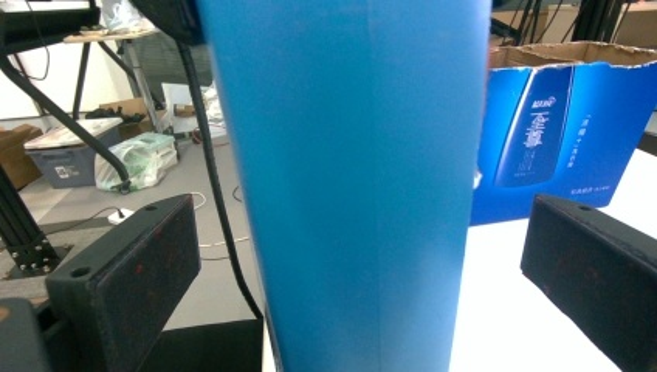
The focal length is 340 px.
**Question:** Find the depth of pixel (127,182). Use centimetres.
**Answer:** Around 202.8 centimetres

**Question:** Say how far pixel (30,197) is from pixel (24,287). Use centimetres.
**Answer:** Around 111.5 centimetres

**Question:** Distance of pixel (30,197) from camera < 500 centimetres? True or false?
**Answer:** True

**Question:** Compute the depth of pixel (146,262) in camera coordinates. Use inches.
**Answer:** Around 2.6 inches

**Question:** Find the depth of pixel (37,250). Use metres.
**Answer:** Around 1.386 metres

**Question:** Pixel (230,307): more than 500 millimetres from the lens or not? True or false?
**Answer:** True

